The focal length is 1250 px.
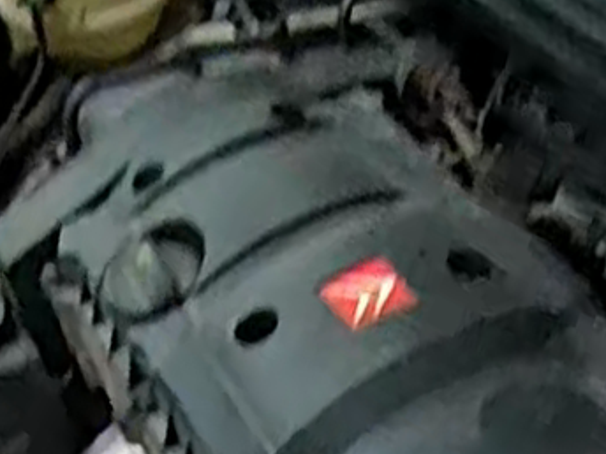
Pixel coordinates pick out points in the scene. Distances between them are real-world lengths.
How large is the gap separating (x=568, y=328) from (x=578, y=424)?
5.6cm

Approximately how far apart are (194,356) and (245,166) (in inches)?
5.46

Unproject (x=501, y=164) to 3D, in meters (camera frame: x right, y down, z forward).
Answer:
(0.108, -0.034, 0.695)

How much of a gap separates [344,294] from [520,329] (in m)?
0.084

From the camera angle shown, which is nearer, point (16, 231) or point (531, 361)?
point (531, 361)

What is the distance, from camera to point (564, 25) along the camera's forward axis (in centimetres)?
53.0

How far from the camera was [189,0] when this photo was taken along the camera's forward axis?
103.5 centimetres

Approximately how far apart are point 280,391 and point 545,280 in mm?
141

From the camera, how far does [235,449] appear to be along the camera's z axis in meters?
0.564

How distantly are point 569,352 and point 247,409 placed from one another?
0.148 m

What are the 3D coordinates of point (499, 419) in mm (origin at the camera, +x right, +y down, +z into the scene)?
(84, 82, 531)

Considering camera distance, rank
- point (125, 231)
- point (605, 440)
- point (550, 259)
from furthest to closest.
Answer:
1. point (125, 231)
2. point (550, 259)
3. point (605, 440)

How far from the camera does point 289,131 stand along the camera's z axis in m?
0.741

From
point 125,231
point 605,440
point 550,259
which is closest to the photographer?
point 605,440

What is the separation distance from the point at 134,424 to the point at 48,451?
0.429 feet

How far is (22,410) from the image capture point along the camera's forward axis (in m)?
0.738

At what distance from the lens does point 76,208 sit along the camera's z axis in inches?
28.40

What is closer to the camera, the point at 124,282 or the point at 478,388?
the point at 478,388

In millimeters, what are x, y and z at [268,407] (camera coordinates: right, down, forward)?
(-16, 82, 563)

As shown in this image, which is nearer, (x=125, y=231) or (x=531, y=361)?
(x=531, y=361)

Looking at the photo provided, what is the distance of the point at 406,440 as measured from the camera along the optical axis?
1.768ft

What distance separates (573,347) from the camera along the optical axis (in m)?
0.570

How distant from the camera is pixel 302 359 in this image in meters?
0.573
